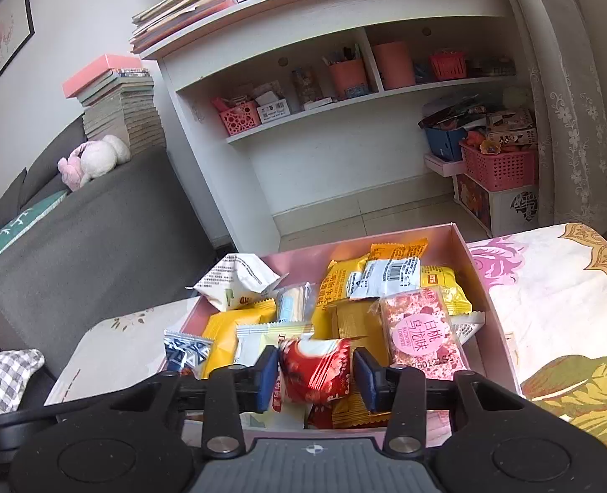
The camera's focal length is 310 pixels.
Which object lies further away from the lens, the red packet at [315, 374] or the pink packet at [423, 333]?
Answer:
Farther: the pink packet
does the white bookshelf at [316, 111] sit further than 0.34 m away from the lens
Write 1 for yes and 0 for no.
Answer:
1
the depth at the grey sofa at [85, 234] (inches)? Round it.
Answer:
About 23 in.
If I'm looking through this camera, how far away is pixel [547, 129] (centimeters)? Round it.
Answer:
Pixel [547, 129] sits about 51 cm away.
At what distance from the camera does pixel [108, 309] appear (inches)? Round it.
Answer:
That's 23 in.
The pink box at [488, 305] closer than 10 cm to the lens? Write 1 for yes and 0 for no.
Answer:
0
